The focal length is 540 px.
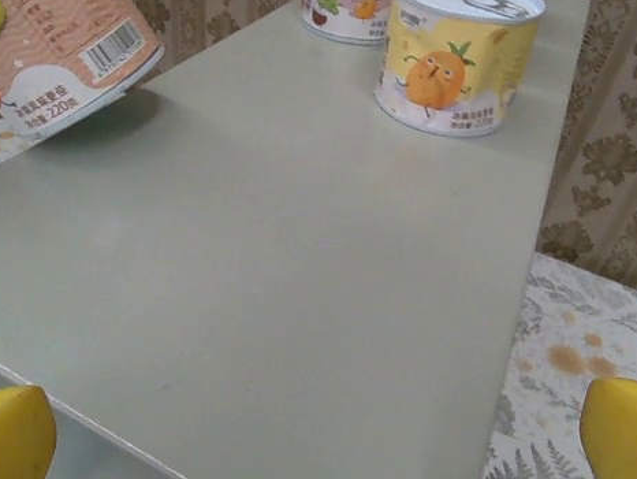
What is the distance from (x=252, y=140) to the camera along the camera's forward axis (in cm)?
25.0

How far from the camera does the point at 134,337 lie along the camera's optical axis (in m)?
0.163

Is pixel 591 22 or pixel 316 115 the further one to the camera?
pixel 591 22

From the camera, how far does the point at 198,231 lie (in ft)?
0.658

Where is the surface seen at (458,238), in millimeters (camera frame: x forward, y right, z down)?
(214, 56, 0)

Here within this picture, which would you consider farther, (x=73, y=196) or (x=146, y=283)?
(x=73, y=196)

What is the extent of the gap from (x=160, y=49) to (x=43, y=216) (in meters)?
0.088

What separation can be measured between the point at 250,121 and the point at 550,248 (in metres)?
0.621

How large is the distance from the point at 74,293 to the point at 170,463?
0.067 metres

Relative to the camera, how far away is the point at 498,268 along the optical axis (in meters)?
0.203

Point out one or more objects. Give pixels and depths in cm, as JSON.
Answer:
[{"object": "tilted peach can", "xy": [55, 21], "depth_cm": 18.7}]

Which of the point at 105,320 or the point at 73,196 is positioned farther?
the point at 73,196

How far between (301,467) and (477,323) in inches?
3.07

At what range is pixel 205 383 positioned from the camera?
15.5 centimetres

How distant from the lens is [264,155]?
0.242 meters

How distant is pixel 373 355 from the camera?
169 millimetres

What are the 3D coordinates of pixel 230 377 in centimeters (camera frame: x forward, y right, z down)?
(15.7, -2.6, 4.0)

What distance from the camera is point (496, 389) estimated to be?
16.4cm
